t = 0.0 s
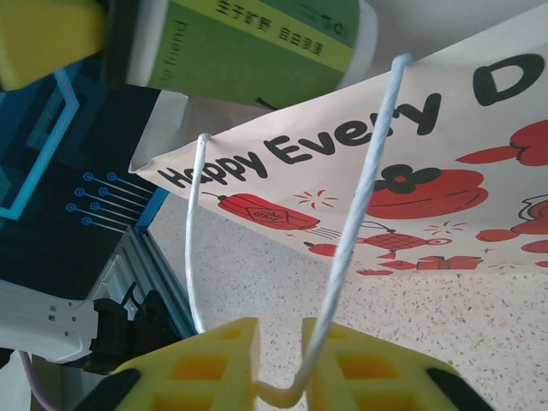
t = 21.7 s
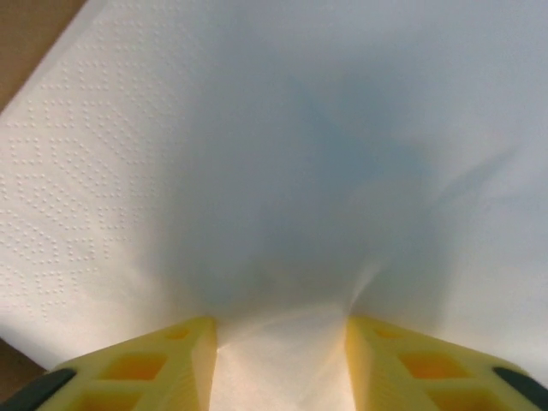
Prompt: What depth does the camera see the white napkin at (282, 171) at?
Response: Approximately 3.0 inches.

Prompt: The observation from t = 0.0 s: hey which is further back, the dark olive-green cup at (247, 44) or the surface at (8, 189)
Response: the surface at (8, 189)

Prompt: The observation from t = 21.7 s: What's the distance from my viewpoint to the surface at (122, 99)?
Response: About 2.8 inches.

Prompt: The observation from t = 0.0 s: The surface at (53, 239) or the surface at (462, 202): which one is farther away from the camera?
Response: The surface at (53, 239), by depth.

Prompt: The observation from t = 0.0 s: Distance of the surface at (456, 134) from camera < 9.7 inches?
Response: Yes.

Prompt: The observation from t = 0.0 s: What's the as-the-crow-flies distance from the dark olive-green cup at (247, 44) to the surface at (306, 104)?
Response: The distance is about 1.8 inches.

